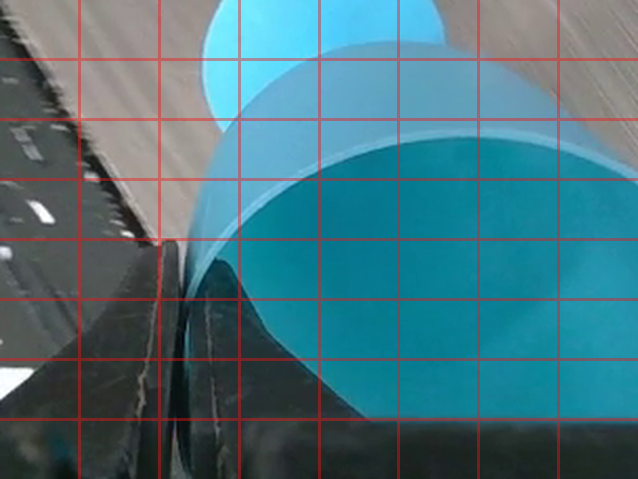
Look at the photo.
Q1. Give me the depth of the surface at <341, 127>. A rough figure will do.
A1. Roughly 13 centimetres

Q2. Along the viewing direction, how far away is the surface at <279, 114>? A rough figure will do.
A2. Roughly 14 centimetres

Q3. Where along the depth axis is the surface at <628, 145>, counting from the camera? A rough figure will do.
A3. Roughly 39 centimetres

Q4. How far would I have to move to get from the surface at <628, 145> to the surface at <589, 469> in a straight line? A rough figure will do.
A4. Roughly 38 centimetres

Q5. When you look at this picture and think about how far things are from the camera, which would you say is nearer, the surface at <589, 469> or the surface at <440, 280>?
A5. The surface at <589, 469>

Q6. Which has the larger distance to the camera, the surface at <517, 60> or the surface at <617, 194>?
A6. The surface at <517, 60>

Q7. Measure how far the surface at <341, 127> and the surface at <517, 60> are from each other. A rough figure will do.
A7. Roughly 28 centimetres

